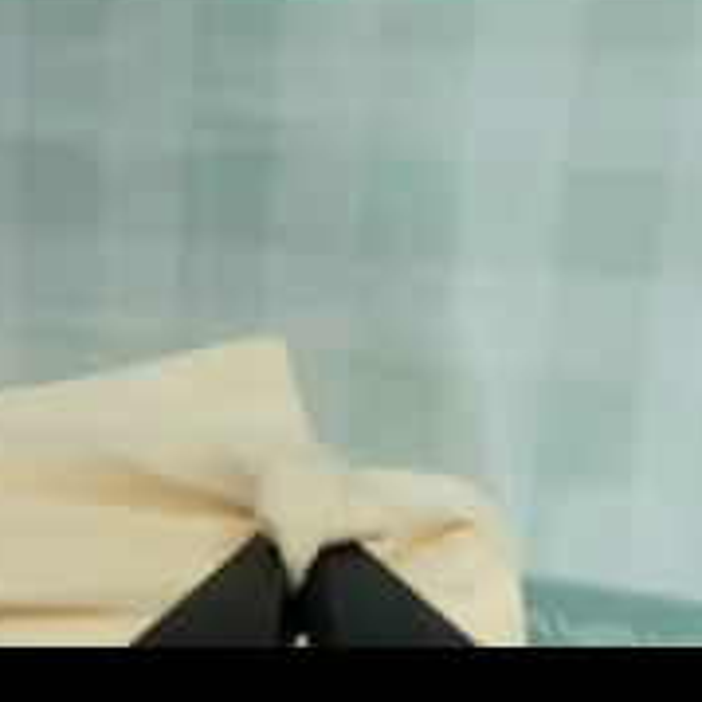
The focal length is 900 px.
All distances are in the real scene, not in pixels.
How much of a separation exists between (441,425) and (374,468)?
3.5cm

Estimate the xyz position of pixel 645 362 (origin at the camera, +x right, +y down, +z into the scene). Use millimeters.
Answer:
(118, 5, 370)

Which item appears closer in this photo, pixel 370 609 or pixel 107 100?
pixel 370 609

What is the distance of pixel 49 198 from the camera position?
40.4 centimetres

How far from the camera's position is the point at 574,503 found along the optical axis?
0.38 metres

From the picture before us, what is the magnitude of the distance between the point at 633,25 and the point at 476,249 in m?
0.10

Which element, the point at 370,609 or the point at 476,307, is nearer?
the point at 370,609

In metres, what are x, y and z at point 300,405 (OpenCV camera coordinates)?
(-0.022, 0.024, 0.395)

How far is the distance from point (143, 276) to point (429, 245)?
0.13 meters

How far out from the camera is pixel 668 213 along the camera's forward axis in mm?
364

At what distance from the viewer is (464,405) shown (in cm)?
38.4

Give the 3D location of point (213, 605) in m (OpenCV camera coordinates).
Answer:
(-0.022, 0.041, 0.143)

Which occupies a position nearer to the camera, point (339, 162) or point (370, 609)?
point (370, 609)

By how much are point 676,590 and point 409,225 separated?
0.18 metres

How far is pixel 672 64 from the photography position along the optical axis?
0.36m

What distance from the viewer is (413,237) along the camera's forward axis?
1.244ft

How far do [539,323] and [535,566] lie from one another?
103 mm

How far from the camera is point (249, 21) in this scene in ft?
1.25

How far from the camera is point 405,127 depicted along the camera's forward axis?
0.38 m

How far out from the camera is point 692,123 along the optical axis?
35.9 centimetres

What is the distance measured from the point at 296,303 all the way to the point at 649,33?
17.5 cm
